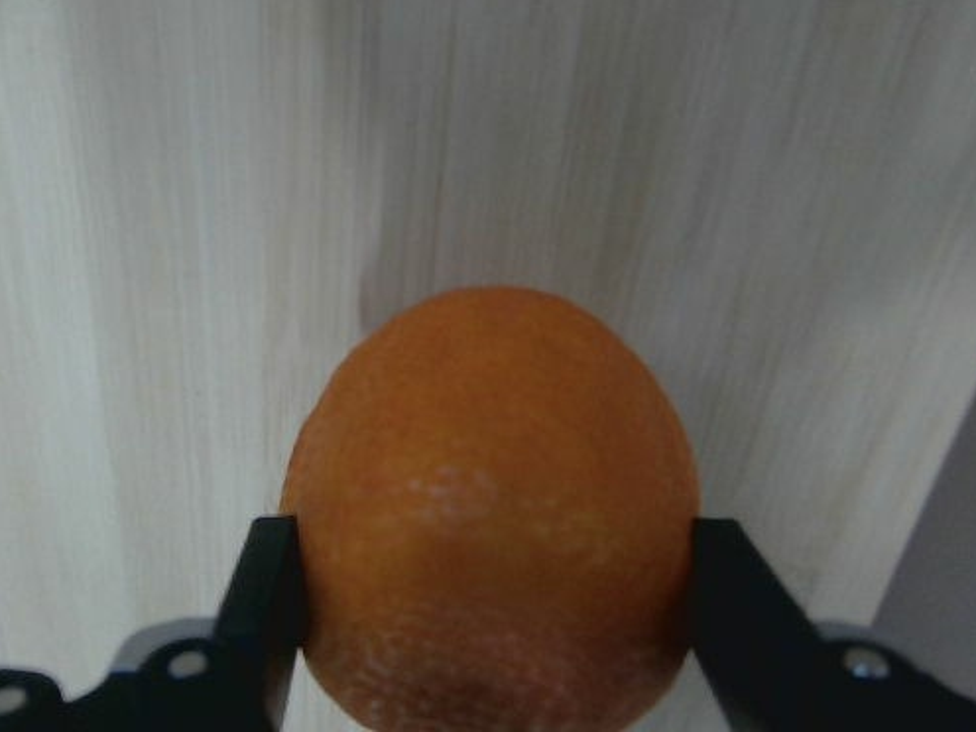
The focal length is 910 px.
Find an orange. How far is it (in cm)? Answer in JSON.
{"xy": [488, 494], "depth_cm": 13.0}
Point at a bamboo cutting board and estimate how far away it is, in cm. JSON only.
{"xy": [187, 91], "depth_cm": 18.6}
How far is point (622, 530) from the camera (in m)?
0.131
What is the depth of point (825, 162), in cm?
18.3
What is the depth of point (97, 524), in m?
0.243
